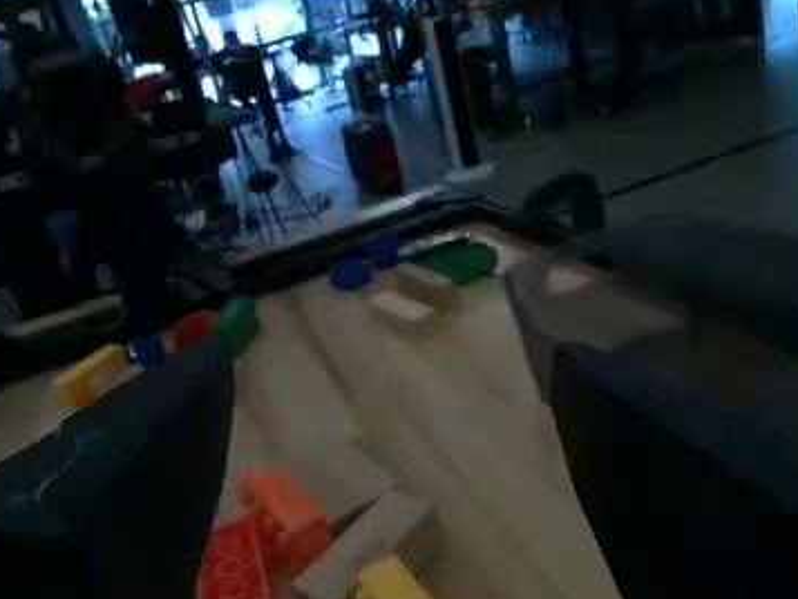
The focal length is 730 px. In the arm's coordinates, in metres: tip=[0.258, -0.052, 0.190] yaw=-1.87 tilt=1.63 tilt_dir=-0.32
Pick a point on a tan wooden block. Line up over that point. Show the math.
Tan wooden block: at (394, 530)
Spot straight below the gripper: below the picture
Gap right in the picture: about -0.028 m
Gap up in the picture: about 0.193 m
Picture right, in the arm's axes = (cos(yaw), sin(yaw)) = (cos(-1.87), sin(-1.87)) = (-0.295, -0.956)
Picture up, in the arm's axes = (-sin(yaw), cos(yaw)) = (0.956, -0.295)
Move = gap right * picture right + gap up * picture up = -0.028 * (-0.295, -0.956) + 0.193 * (0.956, -0.295) = (0.193, -0.030) m
New position = tip + move = (0.258, -0.052) + (0.193, -0.030) = (0.451, -0.082) m
Distance to move = sqrt(0.193^2 + (-0.030)^2) = 0.195 m
Lined up already (within 0.02 m)? 0.195 >= 0.02, so no
